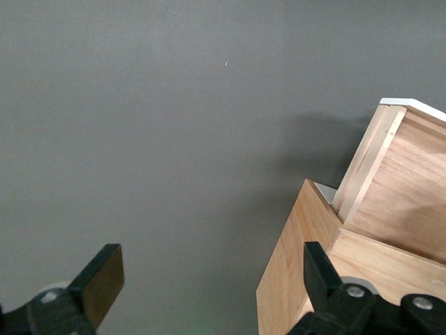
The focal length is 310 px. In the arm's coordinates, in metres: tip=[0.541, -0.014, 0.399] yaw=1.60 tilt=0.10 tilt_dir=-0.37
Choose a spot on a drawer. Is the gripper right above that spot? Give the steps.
Drawer: pixel (425, 190)
Where the gripper would land: (237, 140)
Gap right in the picture ≈ 0.276 m
Gap up in the picture ≈ -0.057 m
Picture right, in the arm's axes = (cos(yaw), sin(yaw)) = (cos(1.60), sin(1.60)) = (-0.029, 1.000)
Picture up, in the arm's axes = (-sin(yaw), cos(yaw)) = (-1.000, -0.029)
Move = gap right × picture right + gap up × picture up = 0.276 × (-0.029, 1.000) + (-0.057) × (-1.000, -0.029) = (0.049, 0.278) m
Goal = tip + move = (0.541, -0.014) + (0.049, 0.278) = (0.590, 0.264) m
Length of the move = √(0.049² + 0.278²) = 0.282 m
Lined up (within 0.02 m)? 0.282 ≥ 0.02, so no
